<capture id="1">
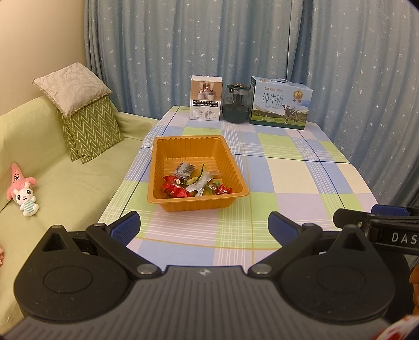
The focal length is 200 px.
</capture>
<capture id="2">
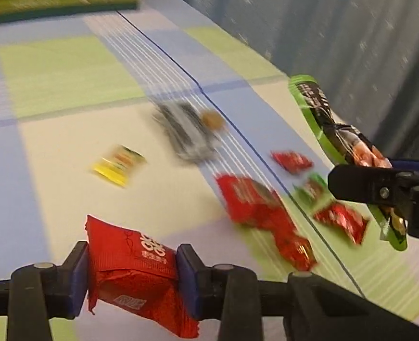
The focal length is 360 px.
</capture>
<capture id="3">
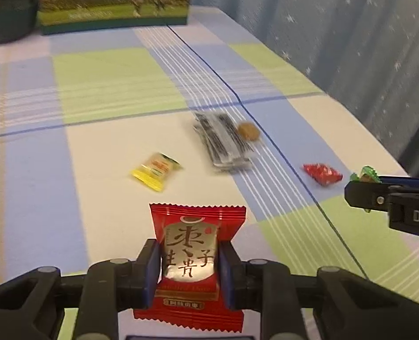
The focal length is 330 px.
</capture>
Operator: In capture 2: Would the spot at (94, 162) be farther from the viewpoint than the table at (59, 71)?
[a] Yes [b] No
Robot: [b] No
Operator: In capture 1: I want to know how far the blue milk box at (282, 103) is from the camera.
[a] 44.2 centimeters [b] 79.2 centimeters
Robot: [b] 79.2 centimeters
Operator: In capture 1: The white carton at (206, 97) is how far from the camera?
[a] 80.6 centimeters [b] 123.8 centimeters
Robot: [a] 80.6 centimeters
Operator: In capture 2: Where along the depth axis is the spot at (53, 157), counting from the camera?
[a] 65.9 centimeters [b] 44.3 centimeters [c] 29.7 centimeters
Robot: [c] 29.7 centimeters
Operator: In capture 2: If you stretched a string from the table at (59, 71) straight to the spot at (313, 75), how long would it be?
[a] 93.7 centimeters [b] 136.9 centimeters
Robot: [a] 93.7 centimeters
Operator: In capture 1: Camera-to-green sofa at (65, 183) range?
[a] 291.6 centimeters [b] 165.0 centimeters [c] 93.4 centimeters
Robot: [c] 93.4 centimeters
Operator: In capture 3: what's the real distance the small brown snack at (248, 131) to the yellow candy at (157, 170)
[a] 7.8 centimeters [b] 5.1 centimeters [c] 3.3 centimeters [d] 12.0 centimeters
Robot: [d] 12.0 centimeters
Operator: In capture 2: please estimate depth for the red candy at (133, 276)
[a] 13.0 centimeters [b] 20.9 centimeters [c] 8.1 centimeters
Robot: [a] 13.0 centimeters
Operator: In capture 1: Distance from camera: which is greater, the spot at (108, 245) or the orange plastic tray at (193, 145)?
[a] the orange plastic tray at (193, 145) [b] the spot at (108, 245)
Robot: [a] the orange plastic tray at (193, 145)
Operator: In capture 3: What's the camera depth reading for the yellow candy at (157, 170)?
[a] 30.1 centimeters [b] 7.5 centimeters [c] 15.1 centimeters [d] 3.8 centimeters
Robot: [a] 30.1 centimeters
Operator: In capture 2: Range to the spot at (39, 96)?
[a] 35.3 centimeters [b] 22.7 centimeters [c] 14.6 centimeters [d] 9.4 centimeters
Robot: [a] 35.3 centimeters
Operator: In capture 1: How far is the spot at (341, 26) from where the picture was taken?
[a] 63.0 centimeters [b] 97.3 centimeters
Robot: [a] 63.0 centimeters
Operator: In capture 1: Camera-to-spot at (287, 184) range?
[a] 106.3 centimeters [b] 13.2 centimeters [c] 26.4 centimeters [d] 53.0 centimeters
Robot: [d] 53.0 centimeters
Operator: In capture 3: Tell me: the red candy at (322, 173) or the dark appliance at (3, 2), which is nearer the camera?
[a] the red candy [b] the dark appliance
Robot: [a] the red candy
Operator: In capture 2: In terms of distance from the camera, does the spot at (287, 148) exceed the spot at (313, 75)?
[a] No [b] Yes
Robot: [a] No
